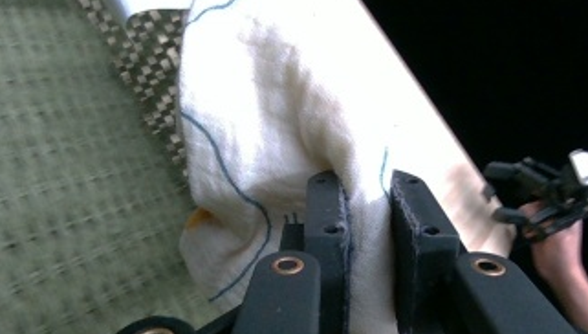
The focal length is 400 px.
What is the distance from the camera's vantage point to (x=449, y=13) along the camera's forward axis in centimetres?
93.7

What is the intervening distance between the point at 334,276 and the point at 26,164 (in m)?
0.24

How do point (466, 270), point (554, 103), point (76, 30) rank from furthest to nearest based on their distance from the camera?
1. point (554, 103)
2. point (76, 30)
3. point (466, 270)

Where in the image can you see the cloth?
(279,96)

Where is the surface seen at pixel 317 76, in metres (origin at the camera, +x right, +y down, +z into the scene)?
(0.006, -0.022, 0.098)

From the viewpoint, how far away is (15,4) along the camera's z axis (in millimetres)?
296

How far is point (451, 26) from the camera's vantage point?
3.096ft

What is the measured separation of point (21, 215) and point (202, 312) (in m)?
0.12

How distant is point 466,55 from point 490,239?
1.833 ft

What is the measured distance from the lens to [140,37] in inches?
11.37

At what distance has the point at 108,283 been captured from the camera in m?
0.24

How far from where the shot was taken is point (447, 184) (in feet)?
1.86

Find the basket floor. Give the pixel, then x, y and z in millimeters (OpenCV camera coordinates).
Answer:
(32,186), at (-152, 11, 244)

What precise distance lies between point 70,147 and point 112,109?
0.04 m

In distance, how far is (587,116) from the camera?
0.90 m

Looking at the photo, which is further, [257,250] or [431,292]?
[257,250]

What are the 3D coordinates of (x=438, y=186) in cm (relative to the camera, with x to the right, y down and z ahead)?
(20.6, 2.7, 55.0)

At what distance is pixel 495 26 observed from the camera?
912 mm

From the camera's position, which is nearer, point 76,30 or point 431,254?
point 431,254
